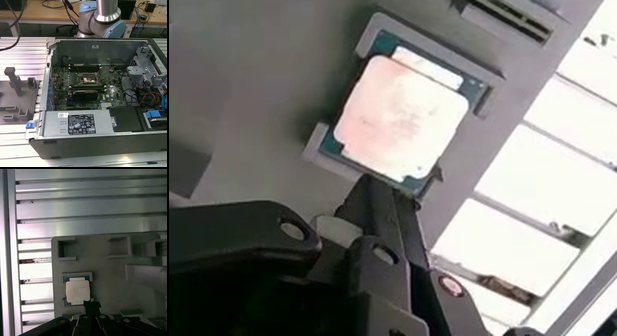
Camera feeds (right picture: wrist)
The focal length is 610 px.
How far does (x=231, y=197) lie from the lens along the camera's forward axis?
27.2 centimetres

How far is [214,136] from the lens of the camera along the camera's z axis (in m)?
0.260

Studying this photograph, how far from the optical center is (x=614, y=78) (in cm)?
26.4

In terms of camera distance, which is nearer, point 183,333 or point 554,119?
point 183,333

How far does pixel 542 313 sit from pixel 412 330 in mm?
234

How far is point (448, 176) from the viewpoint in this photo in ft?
0.891

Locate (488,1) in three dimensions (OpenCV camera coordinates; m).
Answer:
(0.031, -0.055, 0.215)

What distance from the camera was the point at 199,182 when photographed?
0.268 metres

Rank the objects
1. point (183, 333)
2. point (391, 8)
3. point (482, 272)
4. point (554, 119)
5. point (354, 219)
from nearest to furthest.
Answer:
1. point (183, 333)
2. point (354, 219)
3. point (391, 8)
4. point (554, 119)
5. point (482, 272)

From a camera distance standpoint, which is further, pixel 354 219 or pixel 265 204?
pixel 354 219

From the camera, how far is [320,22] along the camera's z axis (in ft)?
0.796

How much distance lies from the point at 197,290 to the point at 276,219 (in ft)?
0.073

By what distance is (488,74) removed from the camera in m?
0.242

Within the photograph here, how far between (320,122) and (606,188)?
132 millimetres

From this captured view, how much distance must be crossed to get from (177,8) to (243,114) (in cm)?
4.8

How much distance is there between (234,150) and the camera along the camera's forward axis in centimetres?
26.2

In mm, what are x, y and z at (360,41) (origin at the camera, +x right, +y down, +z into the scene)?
(-13, -47, 235)

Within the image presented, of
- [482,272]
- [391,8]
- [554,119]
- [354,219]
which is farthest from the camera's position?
[482,272]

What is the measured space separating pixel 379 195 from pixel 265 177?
0.124m

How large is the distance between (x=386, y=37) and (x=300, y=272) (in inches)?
5.70

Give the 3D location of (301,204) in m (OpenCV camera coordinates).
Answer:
(-0.041, 0.016, 0.275)

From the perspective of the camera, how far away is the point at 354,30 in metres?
0.244
